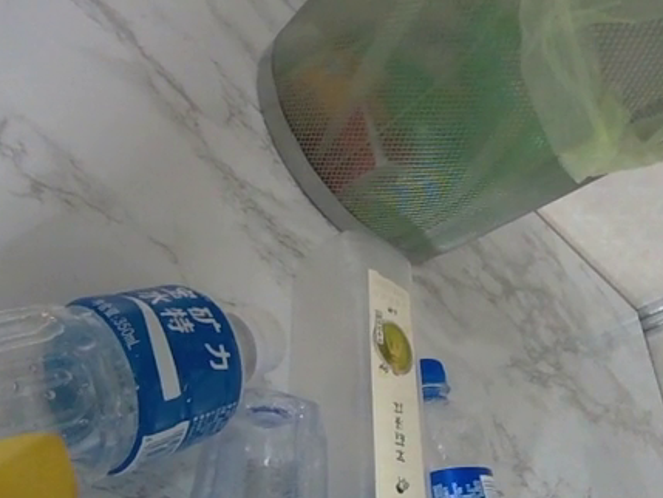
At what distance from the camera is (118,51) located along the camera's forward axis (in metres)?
0.36

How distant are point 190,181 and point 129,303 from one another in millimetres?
145

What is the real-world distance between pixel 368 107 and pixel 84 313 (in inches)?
8.86

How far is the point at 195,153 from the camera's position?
0.36 metres

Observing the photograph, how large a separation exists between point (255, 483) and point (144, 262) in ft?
0.39

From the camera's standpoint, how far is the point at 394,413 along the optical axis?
283 mm

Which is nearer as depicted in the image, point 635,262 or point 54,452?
point 54,452

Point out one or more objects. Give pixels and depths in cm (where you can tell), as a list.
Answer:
- bin (495, 82): 32.5 cm
- blue-labelled bottle (156, 370): 20.2 cm
- tall clear bottle (370, 441)

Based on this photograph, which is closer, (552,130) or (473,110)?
(552,130)

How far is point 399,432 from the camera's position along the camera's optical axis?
28.0 cm

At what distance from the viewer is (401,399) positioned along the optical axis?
0.29m

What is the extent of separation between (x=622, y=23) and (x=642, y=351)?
65.2 centimetres

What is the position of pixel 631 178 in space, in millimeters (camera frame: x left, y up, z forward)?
(-359, 84, 705)

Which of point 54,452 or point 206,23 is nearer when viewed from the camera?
point 54,452

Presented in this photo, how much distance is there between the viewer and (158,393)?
7.92 inches

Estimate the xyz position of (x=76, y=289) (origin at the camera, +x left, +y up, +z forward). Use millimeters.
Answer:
(110, -18, 267)

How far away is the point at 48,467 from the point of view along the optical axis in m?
0.09

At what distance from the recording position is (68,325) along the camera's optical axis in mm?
194
